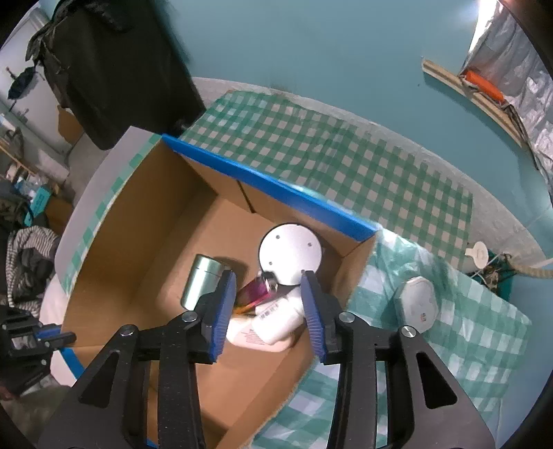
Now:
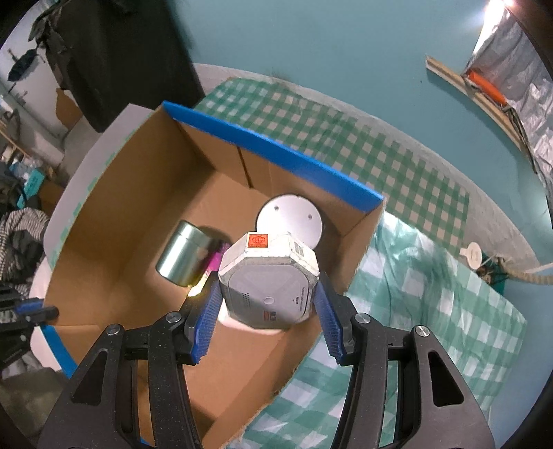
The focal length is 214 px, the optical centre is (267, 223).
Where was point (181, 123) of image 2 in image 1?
[182, 155]
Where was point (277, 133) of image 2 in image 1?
[279, 145]
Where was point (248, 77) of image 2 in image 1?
[247, 89]
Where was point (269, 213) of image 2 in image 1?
[271, 241]
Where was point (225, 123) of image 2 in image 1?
[224, 159]
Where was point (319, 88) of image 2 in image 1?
[318, 97]
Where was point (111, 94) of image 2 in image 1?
[111, 112]
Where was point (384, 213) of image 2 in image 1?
[383, 232]
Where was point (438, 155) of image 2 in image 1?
[440, 158]
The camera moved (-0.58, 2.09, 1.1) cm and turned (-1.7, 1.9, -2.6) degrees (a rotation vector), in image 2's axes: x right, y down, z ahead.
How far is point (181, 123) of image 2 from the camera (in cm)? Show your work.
Same point in image 1: (182, 155)
Lens distortion: too large to triangulate
Depth by eye ≈ 19.7 cm
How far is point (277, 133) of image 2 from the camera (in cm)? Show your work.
Same point in image 1: (279, 145)
Lens distortion: too large to triangulate
Depth by eye ≈ 71.4 cm
